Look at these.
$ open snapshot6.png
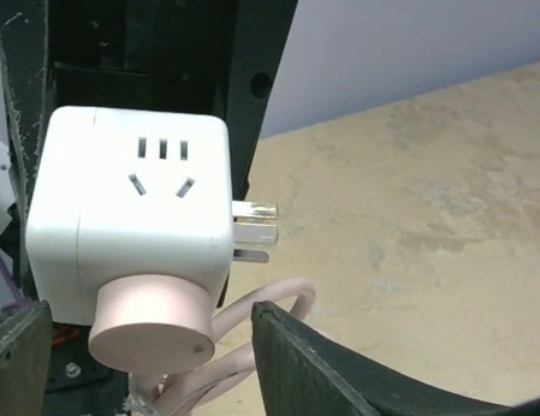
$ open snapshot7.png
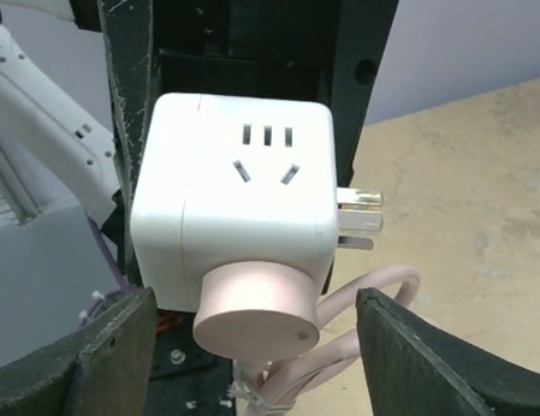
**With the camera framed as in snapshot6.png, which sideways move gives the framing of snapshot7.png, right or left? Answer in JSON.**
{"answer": "left"}

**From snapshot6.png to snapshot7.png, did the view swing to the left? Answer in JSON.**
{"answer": "yes"}

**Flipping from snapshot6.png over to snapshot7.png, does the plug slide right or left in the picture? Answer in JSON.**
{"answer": "right"}

